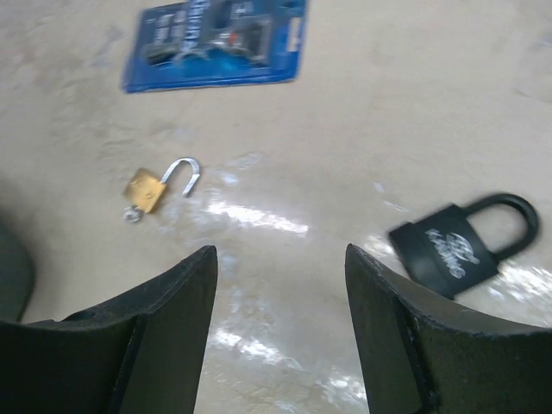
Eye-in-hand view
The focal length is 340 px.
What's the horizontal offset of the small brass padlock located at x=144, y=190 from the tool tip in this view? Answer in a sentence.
It comes to 5 inches to the left.

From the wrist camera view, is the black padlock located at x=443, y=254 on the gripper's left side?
No.

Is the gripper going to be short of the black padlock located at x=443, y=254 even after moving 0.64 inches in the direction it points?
Yes.

